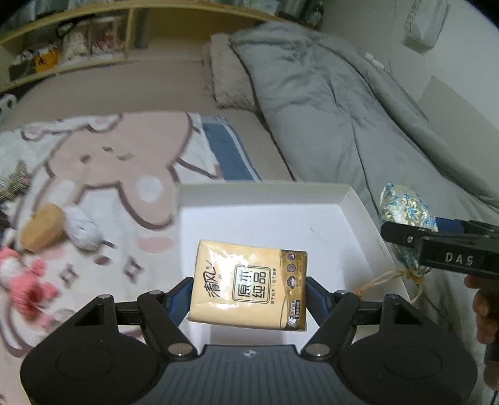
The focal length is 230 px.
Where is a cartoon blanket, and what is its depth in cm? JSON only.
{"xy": [120, 166], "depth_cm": 37.1}
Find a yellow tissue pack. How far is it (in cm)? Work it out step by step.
Position in the image: (243, 286)
Edges: (194, 280), (305, 293)
Size in the image = sqrt((305 - 194)^2 + (293 - 280)^2) = 112 px
Real size ≈ 6.3 cm
Depth = focal length * real size / size in the image = 230 * 6.3 / 112 = 12.9 cm
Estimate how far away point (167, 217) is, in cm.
33.7
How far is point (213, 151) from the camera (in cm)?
45.0
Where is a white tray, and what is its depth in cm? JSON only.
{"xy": [321, 220], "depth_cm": 40.4}
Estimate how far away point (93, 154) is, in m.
0.371
